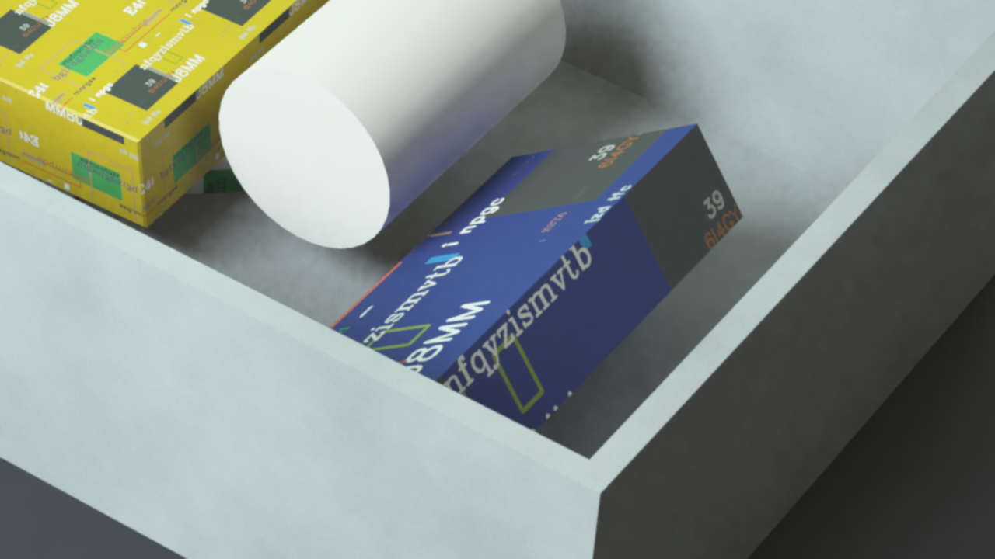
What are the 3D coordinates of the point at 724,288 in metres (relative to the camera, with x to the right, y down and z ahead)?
(0.080, 0.003, 1.313)

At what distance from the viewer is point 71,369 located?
118.2cm

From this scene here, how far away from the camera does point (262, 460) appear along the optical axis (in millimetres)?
1151

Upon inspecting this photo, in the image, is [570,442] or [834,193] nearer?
[570,442]

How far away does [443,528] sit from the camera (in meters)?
1.118

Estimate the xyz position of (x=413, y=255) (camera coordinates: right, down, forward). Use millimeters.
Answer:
(-29, -8, 1267)

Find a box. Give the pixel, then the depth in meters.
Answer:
(549, 269), 1.192 meters

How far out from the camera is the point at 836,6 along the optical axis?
4.300 ft

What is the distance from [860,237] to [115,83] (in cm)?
26.9

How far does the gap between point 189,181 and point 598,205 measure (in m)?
0.155

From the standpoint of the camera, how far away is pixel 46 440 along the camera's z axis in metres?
1.211

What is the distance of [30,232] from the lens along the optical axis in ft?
3.785

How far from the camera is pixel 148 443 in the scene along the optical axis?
3.872 feet

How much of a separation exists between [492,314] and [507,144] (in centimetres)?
19.5

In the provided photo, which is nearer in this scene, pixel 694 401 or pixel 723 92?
pixel 694 401

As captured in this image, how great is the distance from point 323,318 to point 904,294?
20.2 centimetres

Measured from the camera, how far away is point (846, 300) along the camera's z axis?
119.3cm
